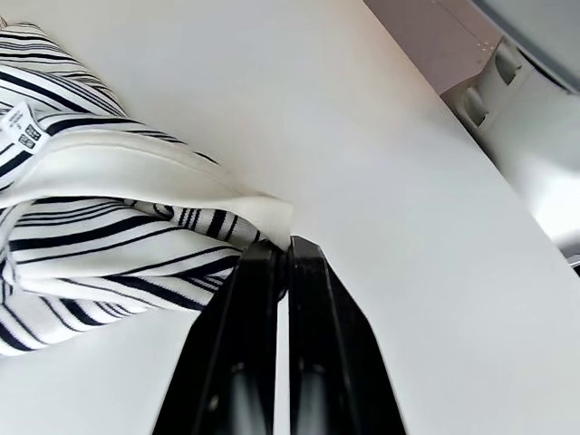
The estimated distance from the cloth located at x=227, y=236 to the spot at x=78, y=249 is 59 mm.
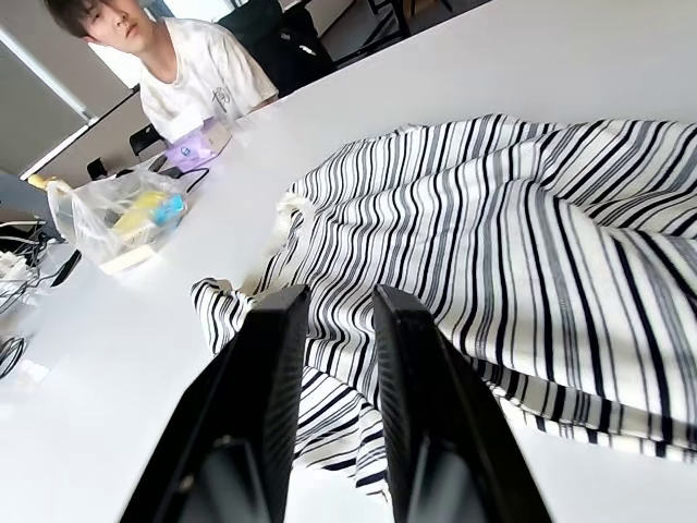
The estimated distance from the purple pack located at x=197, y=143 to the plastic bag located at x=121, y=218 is 289 mm.
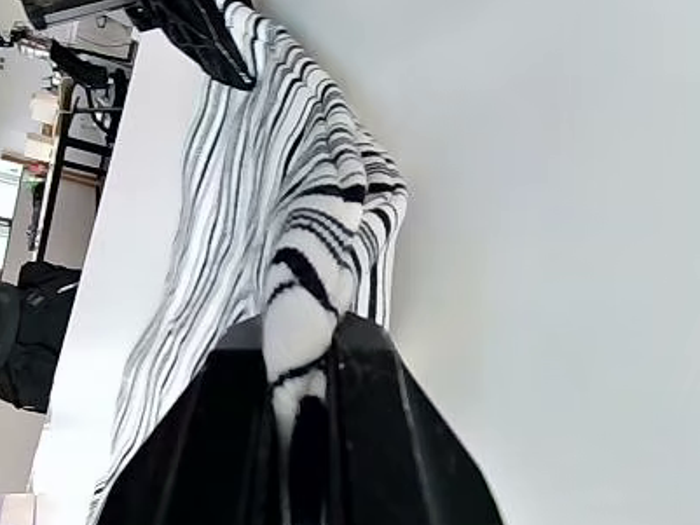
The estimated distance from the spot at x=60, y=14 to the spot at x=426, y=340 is 275 mm.
